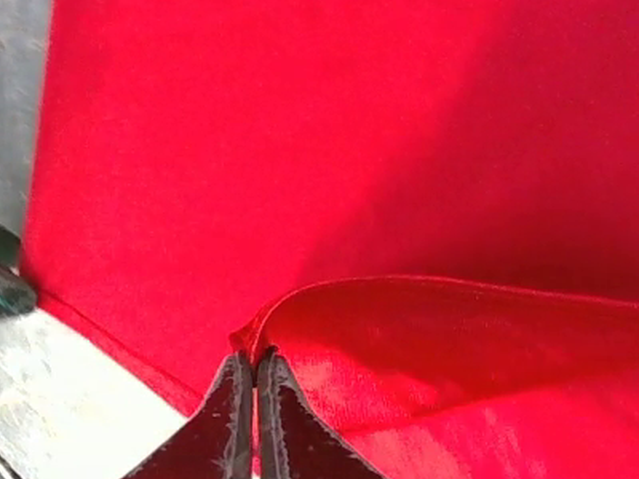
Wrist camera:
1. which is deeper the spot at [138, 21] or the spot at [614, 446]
spot at [138, 21]
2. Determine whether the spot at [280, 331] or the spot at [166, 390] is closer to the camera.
spot at [280, 331]
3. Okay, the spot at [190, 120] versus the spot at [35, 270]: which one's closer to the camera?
spot at [190, 120]
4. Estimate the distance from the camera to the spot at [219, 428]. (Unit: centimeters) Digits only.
9.7
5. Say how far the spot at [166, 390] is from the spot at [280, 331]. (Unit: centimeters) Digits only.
6.4
